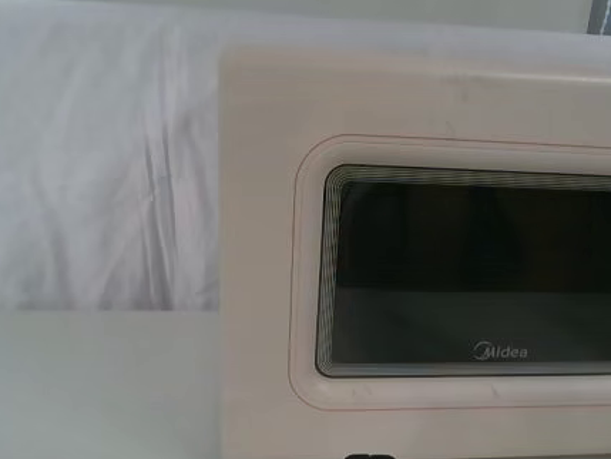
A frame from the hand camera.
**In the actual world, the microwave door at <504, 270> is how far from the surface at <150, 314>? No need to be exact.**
About 38 cm

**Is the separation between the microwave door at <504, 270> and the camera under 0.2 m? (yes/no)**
No

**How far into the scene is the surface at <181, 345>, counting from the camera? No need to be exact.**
About 51 cm

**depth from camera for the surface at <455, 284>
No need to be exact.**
About 31 cm

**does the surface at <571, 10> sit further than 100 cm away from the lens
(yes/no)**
No

